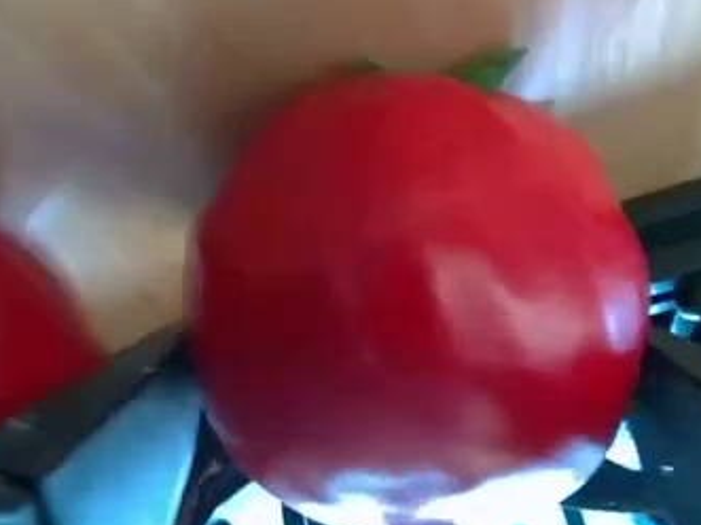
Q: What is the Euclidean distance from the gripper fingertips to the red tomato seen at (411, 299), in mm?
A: 36
